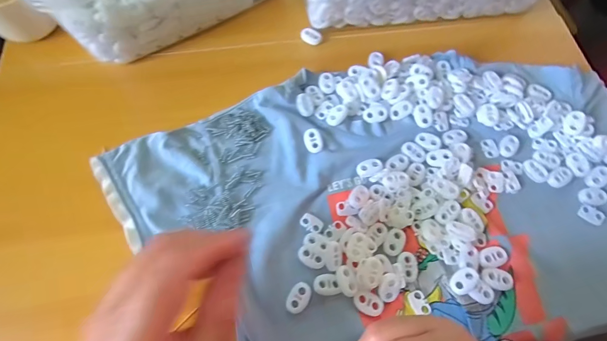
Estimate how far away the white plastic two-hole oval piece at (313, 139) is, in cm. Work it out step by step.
Opposite edges: (313, 128), (313, 153)
Actual size ~ 2.3 cm
Size in pixels = 153 - 128 = 25 px
Focal length ~ 320 px
Depth = focal length * actual size / size in pixels = 320 * 2.3 / 25 = 29.4 cm
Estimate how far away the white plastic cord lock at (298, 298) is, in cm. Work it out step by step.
Opposite edges: (306, 283), (291, 313)
Actual size ~ 2.5 cm
Size in pixels = sqrt((306 - 291)**2 + (313 - 283)**2) = 34 px
Depth = focal length * actual size / size in pixels = 320 * 2.5 / 34 = 23.5 cm
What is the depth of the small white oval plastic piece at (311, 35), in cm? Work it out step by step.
Opposite edges: (300, 36), (323, 36)
Actual size ~ 2.4 cm
Size in pixels = 323 - 300 = 23 px
Depth = focal length * actual size / size in pixels = 320 * 2.4 / 23 = 33.4 cm
